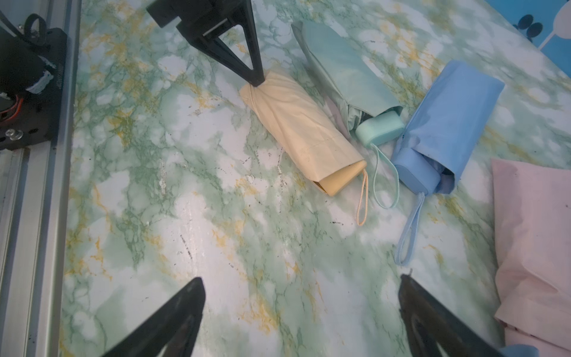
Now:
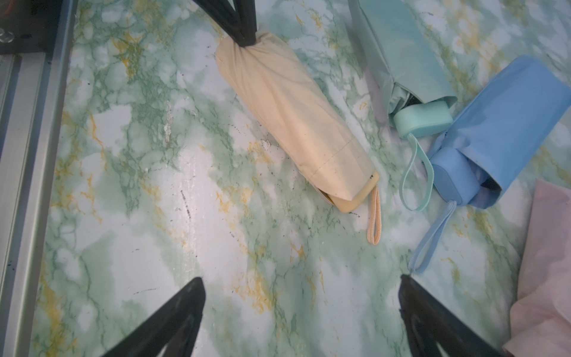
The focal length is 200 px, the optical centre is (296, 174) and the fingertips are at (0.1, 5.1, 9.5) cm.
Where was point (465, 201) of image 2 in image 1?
[430, 190]
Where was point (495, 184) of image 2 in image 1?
[450, 171]
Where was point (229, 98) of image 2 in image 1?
[212, 145]
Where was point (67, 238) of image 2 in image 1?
[82, 301]
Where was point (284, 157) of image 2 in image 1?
[267, 186]
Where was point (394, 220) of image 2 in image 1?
[374, 221]
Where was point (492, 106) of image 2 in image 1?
[434, 106]
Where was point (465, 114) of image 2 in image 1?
[416, 116]
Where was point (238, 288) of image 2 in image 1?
[244, 314]
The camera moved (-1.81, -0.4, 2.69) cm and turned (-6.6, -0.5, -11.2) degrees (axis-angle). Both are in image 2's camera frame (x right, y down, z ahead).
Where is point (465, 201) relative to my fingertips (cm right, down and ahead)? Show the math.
Same point in image 1: (430, 190)
Lens distortion: small
Corrected for the turn = (430, 190) rotated by (6.6, 0.5, 11.2) degrees = (428, 193)
Shift in x = 428 - 465 = -37 px
Pixels from centre = 428 - 296 = 132 px
Depth = (focal length * move right - pixels from centre * move ahead) / shift = (200 * (-1.81) - 132 * 2.69) / (-37) = (-362 - 355.08) / (-37) = -717.08 / (-37) = 19.4 cm
Right of the camera ~ 16.4 cm
Down from the camera ~ 2.4 cm
Offset = (right, down, depth) - fingertips = (16.4, 2.4, 19.4) - (0.1, 5.1, 9.5) = (16.3, -2.7, 9.9) cm
Is that point where the fingertips would close? no
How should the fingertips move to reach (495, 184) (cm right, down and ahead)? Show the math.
Same point in image 1: (450, 171)
Lens distortion: small
Corrected for the turn = (450, 171) rotated by (6.6, 0.5, 11.2) degrees = (453, 178)
Shift in x = 453 - 495 = -42 px
Pixels from centre = 453 - 296 = 157 px
Depth = (focal length * move right - pixels from centre * move ahead) / shift = (200 * (-1.81) - 157 * 2.69) / (-42) = (-362 - 422.33) / (-42) = -784.33 / (-42) = 18.7 cm
Right of the camera = (x - centre x) * depth / focal length = (495 - 296) * 18.7 / 200 = 18.6 cm
Down from the camera = (y - centre y) * depth / focal length = (184 - 174) * 18.7 / 200 = 0.9 cm
Offset = (right, down, depth) - fingertips = (18.6, 0.9, 18.7) - (0.1, 5.1, 9.5) = (18.5, -4.2, 9.2) cm
Is that point where the fingertips would close? no
